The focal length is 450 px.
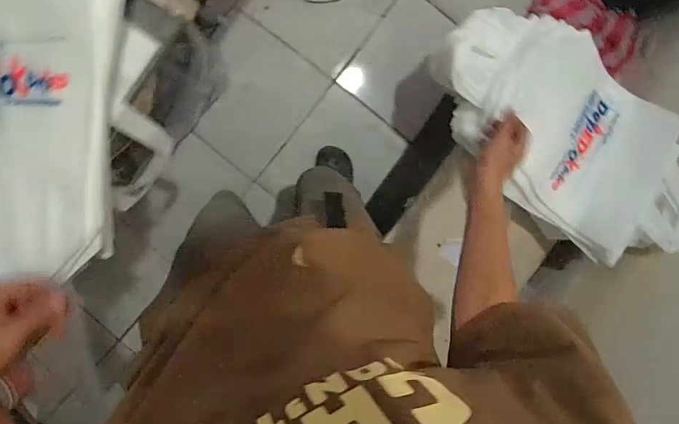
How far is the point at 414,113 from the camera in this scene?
49.93 inches

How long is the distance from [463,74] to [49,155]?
704mm

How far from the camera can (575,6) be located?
117.6 centimetres

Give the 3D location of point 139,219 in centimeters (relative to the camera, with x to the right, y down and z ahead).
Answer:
(-63.6, 3.7, 133.1)

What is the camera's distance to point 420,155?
1216mm

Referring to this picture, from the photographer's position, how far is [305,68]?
4.104 feet

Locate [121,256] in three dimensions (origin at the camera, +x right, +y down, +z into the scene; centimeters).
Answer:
(-71.2, 16.9, 135.5)

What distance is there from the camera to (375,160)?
1.306 meters

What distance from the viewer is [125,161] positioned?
2.717 feet

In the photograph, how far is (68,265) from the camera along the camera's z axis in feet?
1.336

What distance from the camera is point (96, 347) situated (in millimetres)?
1364

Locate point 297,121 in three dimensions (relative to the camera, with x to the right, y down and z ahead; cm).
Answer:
(-12.2, -26.6, 128.5)

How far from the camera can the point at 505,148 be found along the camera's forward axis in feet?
2.006
